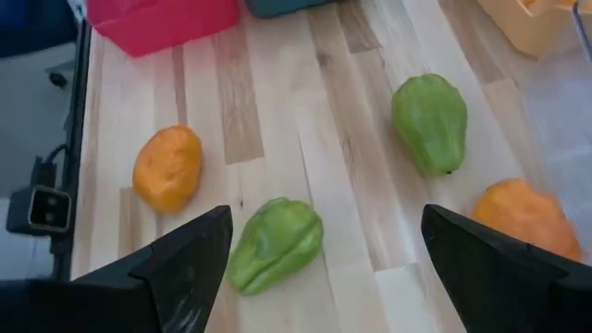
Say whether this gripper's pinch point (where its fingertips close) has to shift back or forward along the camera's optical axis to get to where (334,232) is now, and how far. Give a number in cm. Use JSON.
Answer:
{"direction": "forward", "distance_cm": 20.0}

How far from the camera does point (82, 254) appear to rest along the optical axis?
1.083ft

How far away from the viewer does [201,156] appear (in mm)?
329

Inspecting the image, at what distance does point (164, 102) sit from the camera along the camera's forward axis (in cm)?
39.2

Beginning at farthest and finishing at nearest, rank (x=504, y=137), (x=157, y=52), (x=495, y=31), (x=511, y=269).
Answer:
(x=157, y=52) > (x=495, y=31) > (x=504, y=137) > (x=511, y=269)

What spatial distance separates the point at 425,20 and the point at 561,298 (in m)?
0.416

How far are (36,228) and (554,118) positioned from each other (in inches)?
21.79

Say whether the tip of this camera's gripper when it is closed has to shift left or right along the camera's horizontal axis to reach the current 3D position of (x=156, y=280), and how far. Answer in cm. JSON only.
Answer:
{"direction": "left", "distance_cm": 4.0}

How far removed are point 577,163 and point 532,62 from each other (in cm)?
12.8

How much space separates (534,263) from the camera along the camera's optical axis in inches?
2.56

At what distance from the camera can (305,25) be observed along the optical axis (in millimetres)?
411

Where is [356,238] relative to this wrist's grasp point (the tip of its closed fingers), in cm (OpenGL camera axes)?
(4.6, -5.0, -19.5)

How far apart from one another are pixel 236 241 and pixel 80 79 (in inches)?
13.24

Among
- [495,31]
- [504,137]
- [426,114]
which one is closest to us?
[426,114]

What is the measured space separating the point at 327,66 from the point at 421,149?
0.538 ft

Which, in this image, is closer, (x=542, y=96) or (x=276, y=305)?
(x=276, y=305)

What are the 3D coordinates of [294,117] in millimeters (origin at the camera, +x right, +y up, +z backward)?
(-6, 64, -362)

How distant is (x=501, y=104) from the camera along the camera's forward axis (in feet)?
1.106

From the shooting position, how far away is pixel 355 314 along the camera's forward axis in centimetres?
28.0

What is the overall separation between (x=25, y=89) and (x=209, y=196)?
1.283 meters

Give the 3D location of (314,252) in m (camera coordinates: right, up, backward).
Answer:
(0.012, -0.071, -0.263)

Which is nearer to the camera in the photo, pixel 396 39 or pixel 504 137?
pixel 504 137

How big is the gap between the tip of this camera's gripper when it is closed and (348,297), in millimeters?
208

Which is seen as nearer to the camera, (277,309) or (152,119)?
(277,309)

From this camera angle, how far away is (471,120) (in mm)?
334

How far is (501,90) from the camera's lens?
34.3 centimetres

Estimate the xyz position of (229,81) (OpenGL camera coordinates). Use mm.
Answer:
(-91, 115, -392)
